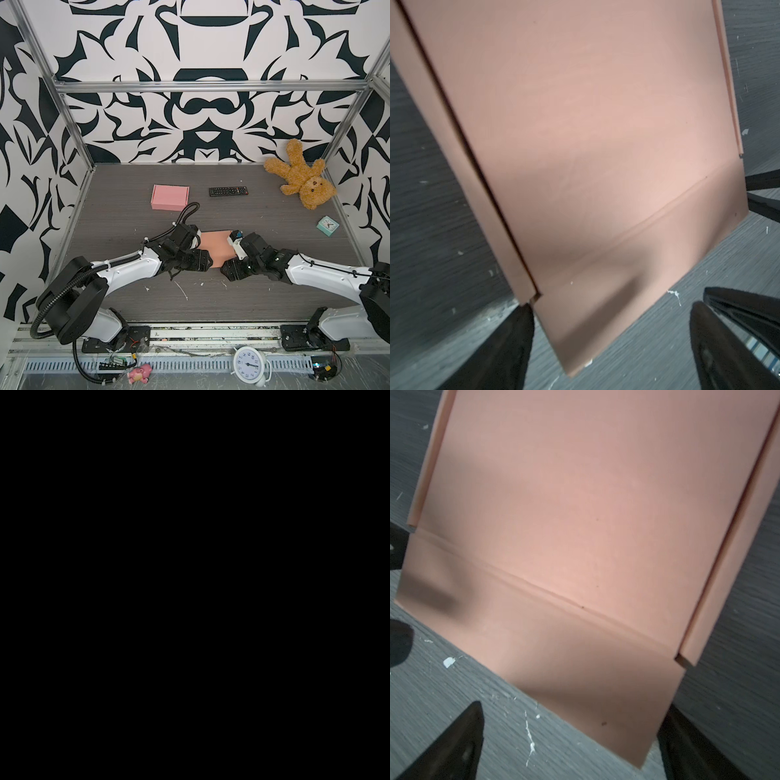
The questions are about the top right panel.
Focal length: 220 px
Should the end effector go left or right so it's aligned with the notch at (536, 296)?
left
